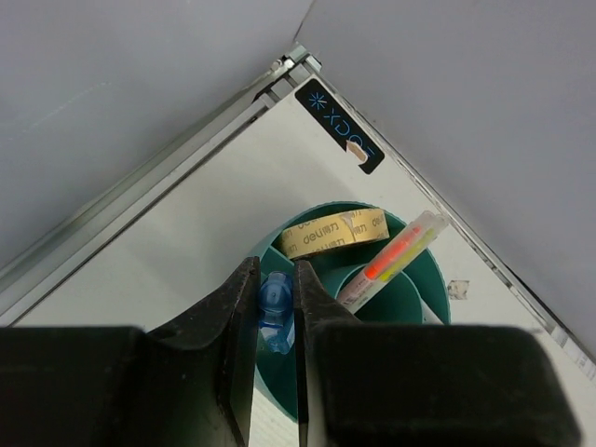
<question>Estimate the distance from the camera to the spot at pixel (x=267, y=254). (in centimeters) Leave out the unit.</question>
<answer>21.6</answer>
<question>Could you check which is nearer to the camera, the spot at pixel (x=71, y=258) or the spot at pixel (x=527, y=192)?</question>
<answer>spot at pixel (x=71, y=258)</answer>
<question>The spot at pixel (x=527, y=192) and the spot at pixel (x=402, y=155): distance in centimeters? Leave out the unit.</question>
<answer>13.0</answer>
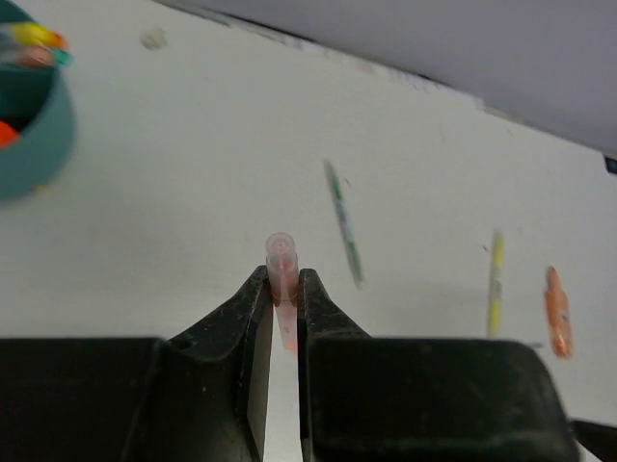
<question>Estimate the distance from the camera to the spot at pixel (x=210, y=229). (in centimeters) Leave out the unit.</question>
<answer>37.7</answer>
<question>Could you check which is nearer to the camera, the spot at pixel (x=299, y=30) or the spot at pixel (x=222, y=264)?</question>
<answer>spot at pixel (x=222, y=264)</answer>
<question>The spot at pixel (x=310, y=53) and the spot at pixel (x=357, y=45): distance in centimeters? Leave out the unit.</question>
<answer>7.2</answer>
